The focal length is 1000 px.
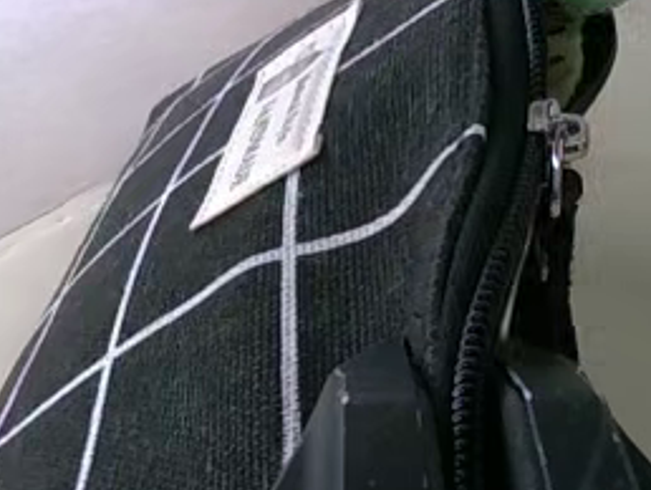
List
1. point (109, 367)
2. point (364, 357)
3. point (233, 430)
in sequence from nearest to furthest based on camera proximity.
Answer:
point (364, 357), point (233, 430), point (109, 367)

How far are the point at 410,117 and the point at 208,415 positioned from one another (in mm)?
47

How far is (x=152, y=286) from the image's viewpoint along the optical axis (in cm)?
16.0

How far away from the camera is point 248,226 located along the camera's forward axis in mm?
148

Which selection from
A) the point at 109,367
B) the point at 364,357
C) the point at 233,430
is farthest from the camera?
the point at 109,367

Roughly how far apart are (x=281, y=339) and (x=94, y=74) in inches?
7.54

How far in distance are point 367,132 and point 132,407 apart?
0.164 feet

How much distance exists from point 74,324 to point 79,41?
0.520ft

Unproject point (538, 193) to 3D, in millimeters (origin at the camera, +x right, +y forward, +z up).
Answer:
(23, 109, 6)

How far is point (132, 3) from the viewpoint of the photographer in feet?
1.10

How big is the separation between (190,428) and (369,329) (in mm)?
28

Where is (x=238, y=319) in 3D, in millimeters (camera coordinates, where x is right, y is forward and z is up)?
(-11, 130, -10)

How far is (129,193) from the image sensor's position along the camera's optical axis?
225mm

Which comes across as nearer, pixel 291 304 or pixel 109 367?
pixel 291 304

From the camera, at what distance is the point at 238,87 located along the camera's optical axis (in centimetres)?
21.7

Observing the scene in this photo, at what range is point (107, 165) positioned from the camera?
0.25m

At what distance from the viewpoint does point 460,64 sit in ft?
0.44

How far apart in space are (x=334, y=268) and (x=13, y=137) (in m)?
0.16

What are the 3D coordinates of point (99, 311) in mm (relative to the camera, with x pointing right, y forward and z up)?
(-39, 172, -12)

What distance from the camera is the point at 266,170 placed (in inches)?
6.24

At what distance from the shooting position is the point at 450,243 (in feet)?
0.34
